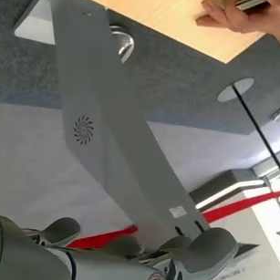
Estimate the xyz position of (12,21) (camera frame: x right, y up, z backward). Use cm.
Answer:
(-46.9, 43.4, -141.6)

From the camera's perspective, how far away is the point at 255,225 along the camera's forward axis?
5.34 metres

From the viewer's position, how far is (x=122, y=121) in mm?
1198

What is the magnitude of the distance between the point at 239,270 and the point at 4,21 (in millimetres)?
5010

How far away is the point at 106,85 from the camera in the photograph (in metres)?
1.25

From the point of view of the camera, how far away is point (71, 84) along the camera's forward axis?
1261mm

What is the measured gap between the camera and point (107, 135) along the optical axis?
1.15 meters

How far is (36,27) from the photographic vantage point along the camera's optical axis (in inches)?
56.79

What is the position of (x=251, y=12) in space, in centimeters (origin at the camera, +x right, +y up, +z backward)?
(13.4, 15.5, -48.7)

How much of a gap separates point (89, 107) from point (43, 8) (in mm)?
452

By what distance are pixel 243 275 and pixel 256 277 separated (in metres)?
0.17

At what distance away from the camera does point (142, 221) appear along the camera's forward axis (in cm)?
105.6

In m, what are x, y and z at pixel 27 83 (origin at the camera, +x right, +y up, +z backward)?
(-0.515, 0.258, -1.772)

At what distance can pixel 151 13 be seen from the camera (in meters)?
0.45

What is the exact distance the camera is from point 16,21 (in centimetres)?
142.5

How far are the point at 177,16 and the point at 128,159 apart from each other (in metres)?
0.66
